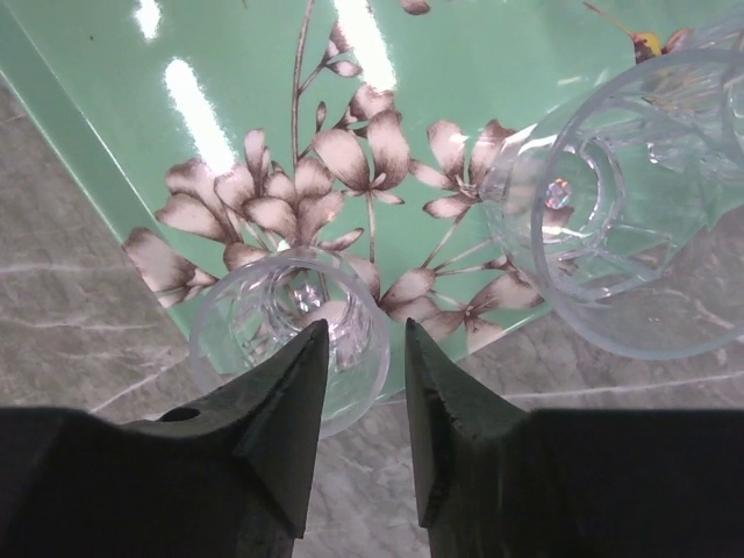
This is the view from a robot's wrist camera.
Query: pointing line of jaws within 2 in of the mint-green tray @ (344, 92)
(Y/N)
Result: Y
Query: What is the remaining forward travel for the fingers to reach the mint-green tray?
Result: About 4.1 in
